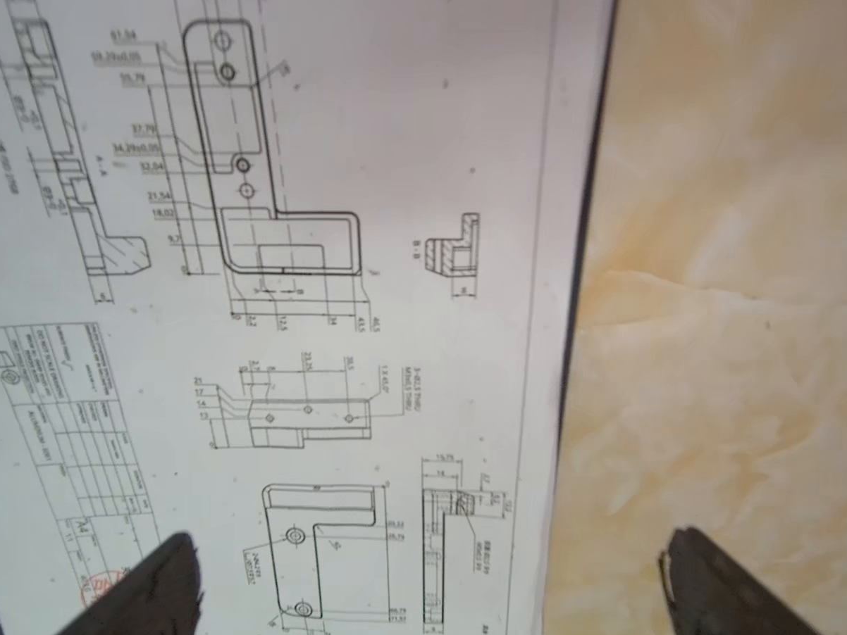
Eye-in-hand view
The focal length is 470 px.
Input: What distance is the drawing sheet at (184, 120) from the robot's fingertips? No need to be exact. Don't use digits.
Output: twelve centimetres
